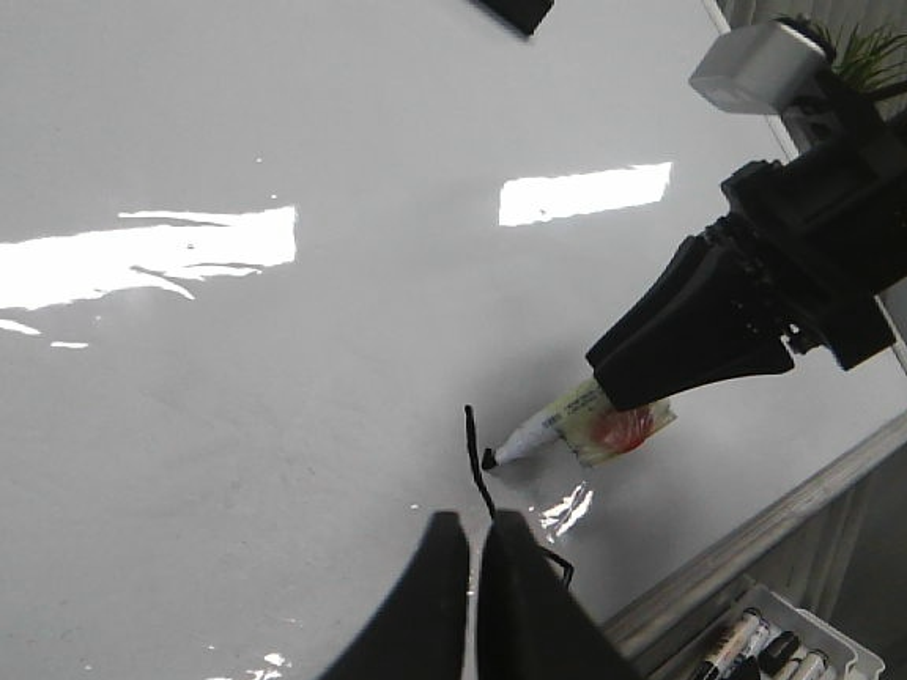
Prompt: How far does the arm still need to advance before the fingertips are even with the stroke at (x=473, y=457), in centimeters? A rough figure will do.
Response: 20

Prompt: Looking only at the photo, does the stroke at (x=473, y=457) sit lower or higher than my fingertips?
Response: higher

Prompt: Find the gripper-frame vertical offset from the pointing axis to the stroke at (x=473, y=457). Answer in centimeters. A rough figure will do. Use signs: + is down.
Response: 9

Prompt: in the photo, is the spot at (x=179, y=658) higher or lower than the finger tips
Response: lower

